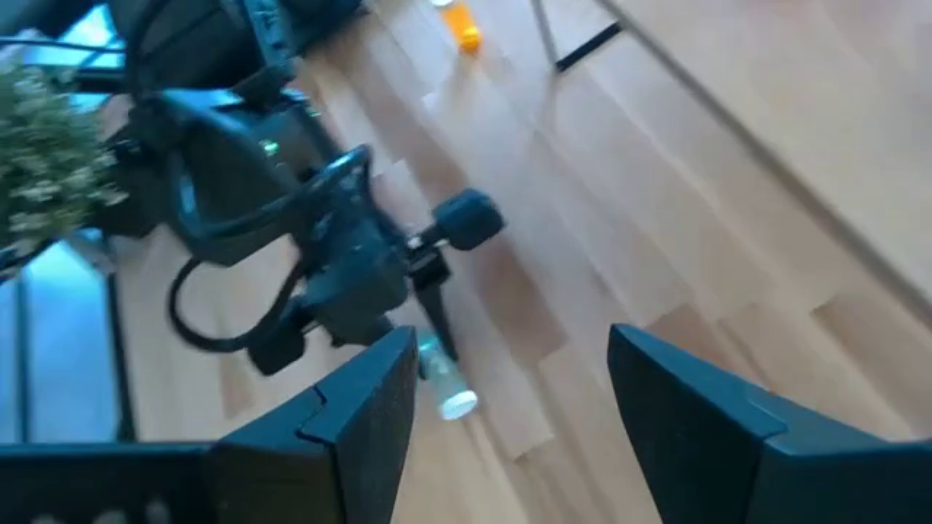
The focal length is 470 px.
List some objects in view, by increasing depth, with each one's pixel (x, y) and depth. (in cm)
green potted plant: [56, 172]; 40.7 cm
black metal stand: [564, 63]; 41.6 cm

